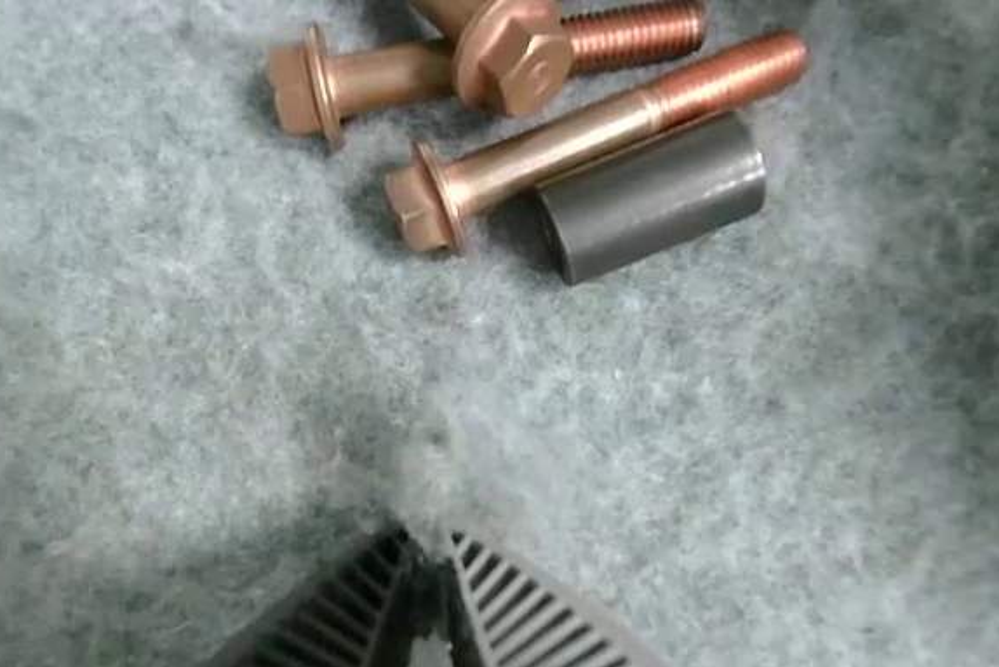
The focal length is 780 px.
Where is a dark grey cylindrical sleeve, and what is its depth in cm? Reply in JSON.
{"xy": [653, 195], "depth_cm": 12.6}
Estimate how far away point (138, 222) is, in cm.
13.4
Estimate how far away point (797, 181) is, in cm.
13.4
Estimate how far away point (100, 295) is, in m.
0.13
